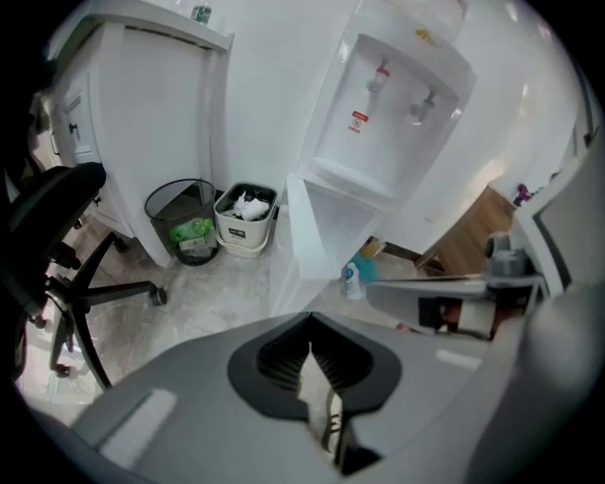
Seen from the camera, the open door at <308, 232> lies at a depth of 0.21 m.
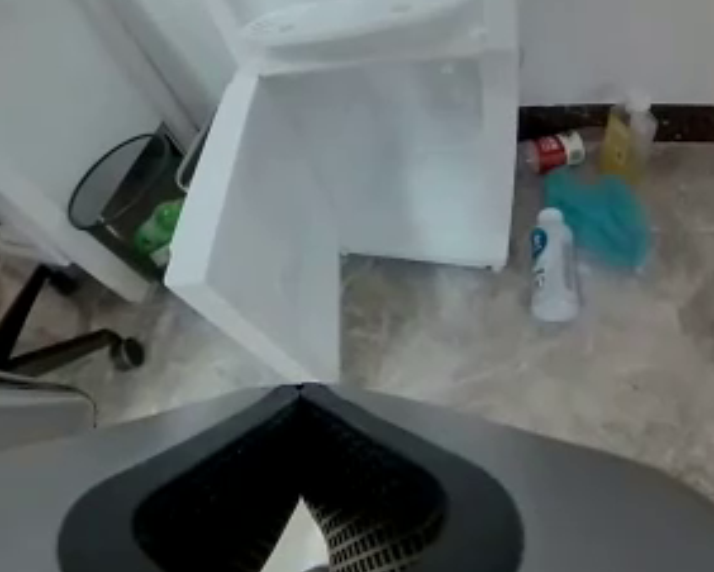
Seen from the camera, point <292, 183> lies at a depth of 0.43 m.
